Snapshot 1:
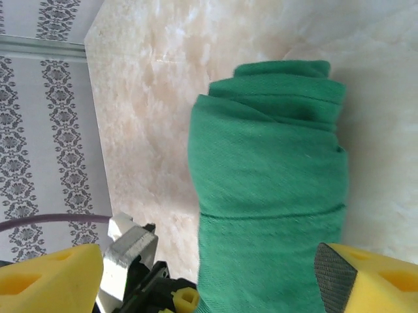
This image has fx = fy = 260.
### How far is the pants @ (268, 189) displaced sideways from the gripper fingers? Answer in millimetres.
32 mm right

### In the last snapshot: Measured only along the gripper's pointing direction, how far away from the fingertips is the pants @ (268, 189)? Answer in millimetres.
50 mm

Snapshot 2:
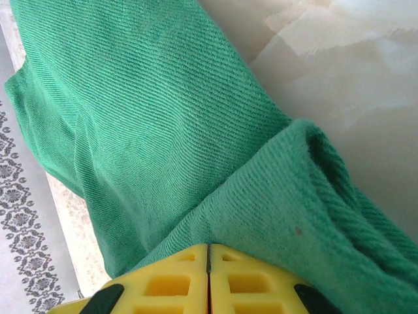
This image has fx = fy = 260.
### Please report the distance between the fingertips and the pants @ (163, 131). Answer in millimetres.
55 mm

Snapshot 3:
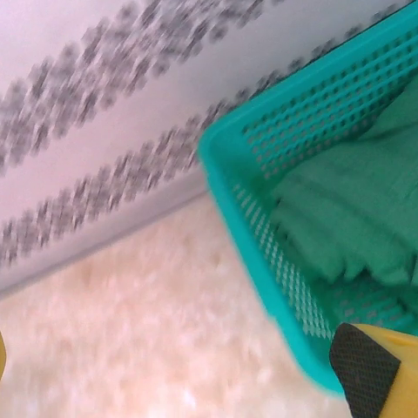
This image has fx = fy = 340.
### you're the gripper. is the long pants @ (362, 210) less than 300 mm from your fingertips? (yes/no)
Yes

